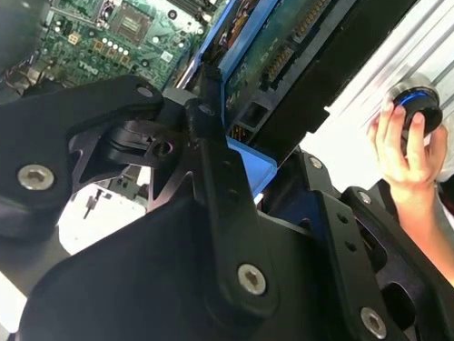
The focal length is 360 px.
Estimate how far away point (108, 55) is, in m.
0.463
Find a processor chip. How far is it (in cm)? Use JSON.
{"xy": [131, 24], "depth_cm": 44.0}
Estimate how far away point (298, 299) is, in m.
0.072
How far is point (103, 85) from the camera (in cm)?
10.0
